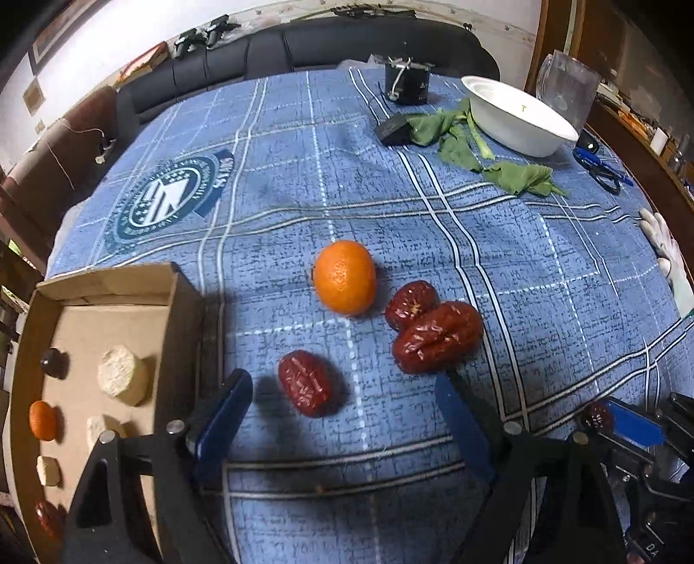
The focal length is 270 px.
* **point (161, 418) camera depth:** 3 in.
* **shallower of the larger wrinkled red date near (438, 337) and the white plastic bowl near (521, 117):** The larger wrinkled red date.
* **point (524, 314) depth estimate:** 5 in.
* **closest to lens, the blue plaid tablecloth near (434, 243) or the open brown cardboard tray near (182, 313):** The open brown cardboard tray.
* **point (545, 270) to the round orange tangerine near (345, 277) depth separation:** 1 in.
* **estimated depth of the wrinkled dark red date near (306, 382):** 4 in.
